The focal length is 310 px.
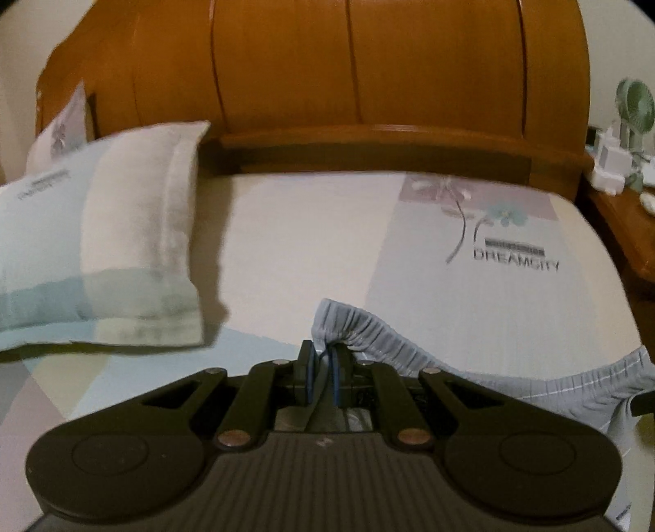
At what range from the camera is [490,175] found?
399 mm

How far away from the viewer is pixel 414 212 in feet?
1.168

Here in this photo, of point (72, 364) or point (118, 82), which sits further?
point (118, 82)

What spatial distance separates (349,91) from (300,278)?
308 mm

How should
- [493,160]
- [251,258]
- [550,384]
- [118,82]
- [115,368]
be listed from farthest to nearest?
[118,82]
[493,160]
[251,258]
[115,368]
[550,384]

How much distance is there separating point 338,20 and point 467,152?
0.283 metres

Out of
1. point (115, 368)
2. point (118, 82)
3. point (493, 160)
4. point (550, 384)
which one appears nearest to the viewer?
point (550, 384)

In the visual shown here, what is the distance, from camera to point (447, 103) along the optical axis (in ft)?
1.186

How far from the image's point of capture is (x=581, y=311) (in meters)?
0.211

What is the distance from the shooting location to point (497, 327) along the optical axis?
0.723ft

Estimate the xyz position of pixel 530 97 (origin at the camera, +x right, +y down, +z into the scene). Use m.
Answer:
(0.293, -0.254, 0.302)

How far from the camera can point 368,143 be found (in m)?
0.434

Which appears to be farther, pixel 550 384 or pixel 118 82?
pixel 118 82

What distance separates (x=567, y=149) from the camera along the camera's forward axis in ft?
1.035

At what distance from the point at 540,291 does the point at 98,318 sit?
419 mm

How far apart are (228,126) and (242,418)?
1.855 feet

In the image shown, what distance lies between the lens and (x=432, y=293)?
0.849ft

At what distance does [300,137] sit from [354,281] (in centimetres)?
29.8

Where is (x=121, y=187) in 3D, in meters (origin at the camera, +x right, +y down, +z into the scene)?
(-0.213, -0.093, 0.260)

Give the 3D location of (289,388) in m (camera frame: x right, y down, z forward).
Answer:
(-0.011, 0.037, 0.096)

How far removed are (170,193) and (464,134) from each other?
1.288ft

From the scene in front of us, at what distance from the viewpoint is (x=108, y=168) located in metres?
0.265
